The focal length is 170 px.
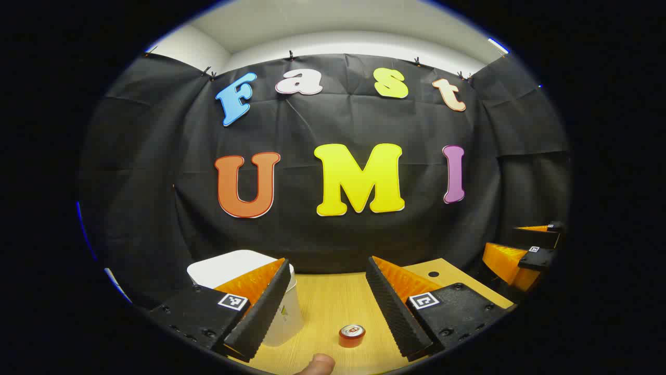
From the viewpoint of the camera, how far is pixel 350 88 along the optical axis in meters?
0.626

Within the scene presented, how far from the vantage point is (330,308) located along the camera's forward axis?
42.7 centimetres

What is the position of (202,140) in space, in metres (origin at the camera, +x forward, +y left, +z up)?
(0.611, 0.649, 0.285)

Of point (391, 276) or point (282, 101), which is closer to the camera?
point (391, 276)

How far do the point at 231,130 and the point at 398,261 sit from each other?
3.301 feet

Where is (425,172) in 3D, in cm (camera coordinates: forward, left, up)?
(61.1, -39.0, 8.9)

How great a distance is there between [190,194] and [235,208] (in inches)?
11.83

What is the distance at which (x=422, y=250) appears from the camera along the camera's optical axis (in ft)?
2.046

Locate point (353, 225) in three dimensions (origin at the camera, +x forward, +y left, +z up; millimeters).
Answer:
(589, -78, -141)

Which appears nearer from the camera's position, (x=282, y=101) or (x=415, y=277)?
(x=415, y=277)

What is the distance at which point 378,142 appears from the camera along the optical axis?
60.7 centimetres

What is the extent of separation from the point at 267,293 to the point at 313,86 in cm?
82.5

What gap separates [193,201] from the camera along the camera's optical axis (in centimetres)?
59.1

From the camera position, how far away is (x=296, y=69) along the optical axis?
0.634 m

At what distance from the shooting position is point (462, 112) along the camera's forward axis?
1.890ft

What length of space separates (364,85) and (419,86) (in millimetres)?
324

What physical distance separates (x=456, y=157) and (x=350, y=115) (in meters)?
0.520

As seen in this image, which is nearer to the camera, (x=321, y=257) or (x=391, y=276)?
(x=391, y=276)

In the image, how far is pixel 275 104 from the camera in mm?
620

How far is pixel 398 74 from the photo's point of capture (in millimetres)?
633

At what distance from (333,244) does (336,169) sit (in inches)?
12.35
